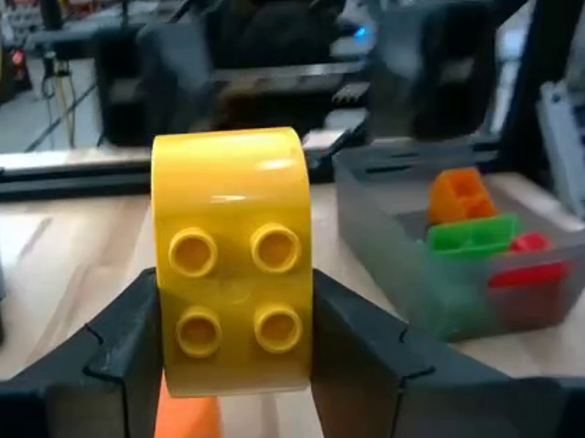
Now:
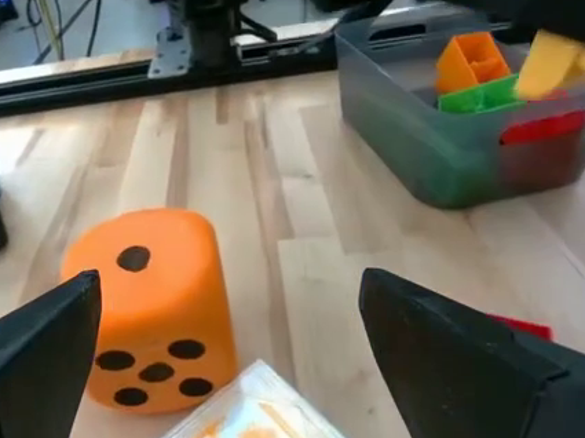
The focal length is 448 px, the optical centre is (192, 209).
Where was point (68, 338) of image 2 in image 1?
on the gripper
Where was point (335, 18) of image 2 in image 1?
[333, 132]
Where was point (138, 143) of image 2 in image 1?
[141, 244]
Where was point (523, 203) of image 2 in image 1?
[513, 340]
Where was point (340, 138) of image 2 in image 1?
[336, 254]
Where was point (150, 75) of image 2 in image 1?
hidden
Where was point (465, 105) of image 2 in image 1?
[455, 239]
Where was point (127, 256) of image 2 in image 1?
hidden
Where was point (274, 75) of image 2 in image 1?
hidden
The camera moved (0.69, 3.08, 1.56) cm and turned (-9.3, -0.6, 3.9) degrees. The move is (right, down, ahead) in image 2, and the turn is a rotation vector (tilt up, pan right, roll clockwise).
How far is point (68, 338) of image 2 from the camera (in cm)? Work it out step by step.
Match in image 1: it moves with the camera, so can't triangulate
Depth by eye ≈ 8.5 cm
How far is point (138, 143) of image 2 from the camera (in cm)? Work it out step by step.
Match in image 1: (141, 244)
Lens distortion: small
Without the rotation = (141, 244) rotated by (9.3, 0.6, -3.9) degrees = (146, 174)
Shift in y = 174 - 143 = 31 px
Pixels from centre = 174 - 209 = -35 px
Depth = (focal length × move down - pixels from centre × move ahead) / shift = (448 × 3.08 - (-35) × 1.56) / 31 = (1379.84 - (-54.6)) / 31 = 1434.44 / 31 = 46.3 cm
